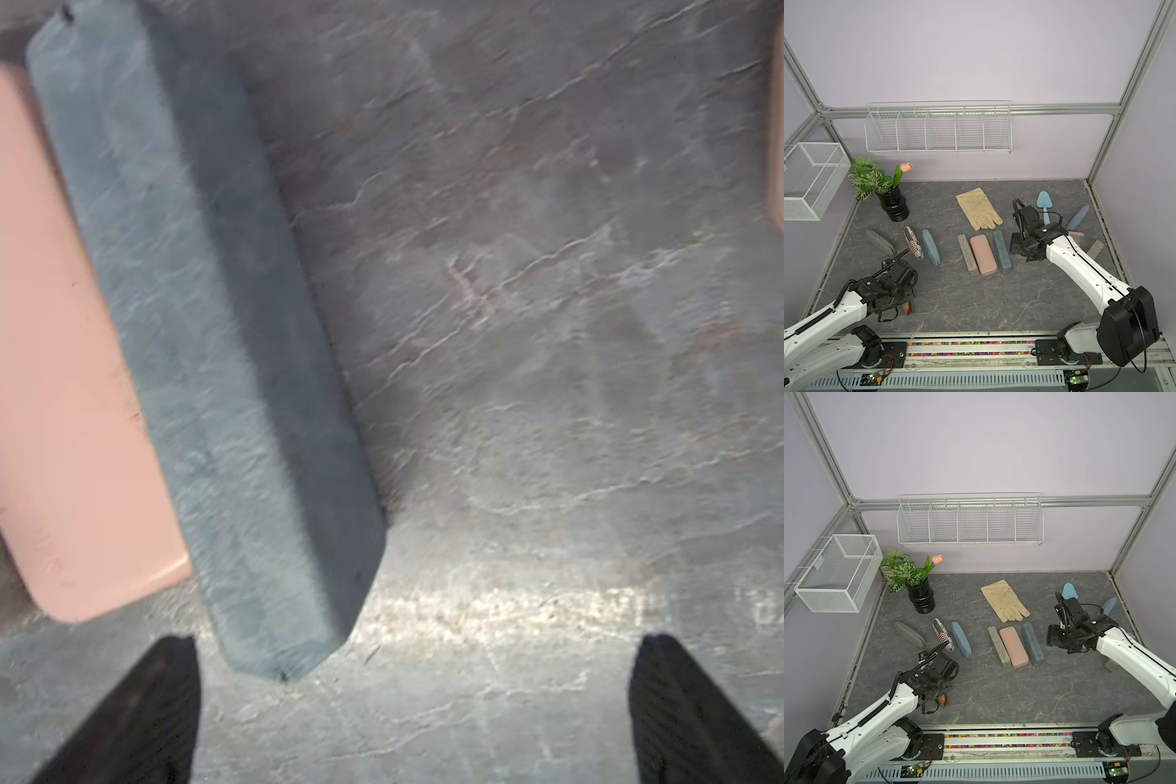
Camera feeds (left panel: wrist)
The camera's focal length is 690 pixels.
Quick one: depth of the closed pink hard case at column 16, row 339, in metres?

around 0.215 m

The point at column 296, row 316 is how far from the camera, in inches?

around 8.0 in

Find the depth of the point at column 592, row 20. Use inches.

around 7.7 in

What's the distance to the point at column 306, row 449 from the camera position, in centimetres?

around 18.4 cm

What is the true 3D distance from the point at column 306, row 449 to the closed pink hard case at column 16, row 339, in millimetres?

around 103 mm

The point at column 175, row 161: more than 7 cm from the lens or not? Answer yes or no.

yes

